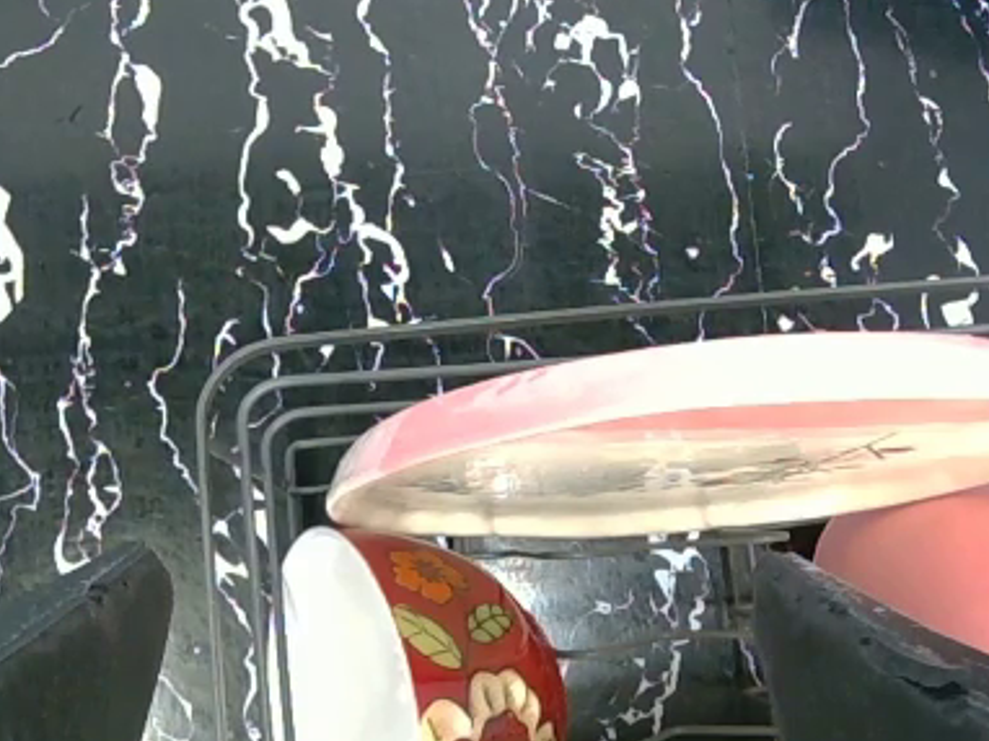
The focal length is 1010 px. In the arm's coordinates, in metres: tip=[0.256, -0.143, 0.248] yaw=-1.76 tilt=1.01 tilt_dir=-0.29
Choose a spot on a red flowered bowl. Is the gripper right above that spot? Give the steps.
Red flowered bowl: pixel (425, 680)
Going straight down, the gripper lands at: (398, 571)
Gap right in the picture ≈ 0.006 m
Gap up in the picture ≈ -0.026 m
Picture right, in the arm's axes = (cos(yaw), sin(yaw)) = (cos(-1.76), sin(-1.76)) = (-0.188, -0.982)
Picture up, in the arm's axes = (-sin(yaw), cos(yaw)) = (0.982, -0.188)
Move = gap right × picture right + gap up × picture up = 0.006 × (-0.188, -0.982) + (-0.026) × (0.982, -0.188) = (-0.027, -0.001) m
Target = tip + move = (0.256, -0.143) + (-0.027, -0.001) = (0.229, -0.144) m
Distance to move = √((-0.027)² + (-0.001)²) = 0.027 m
Lined up (within 0.02 m)? 0.027 ≥ 0.02, so no
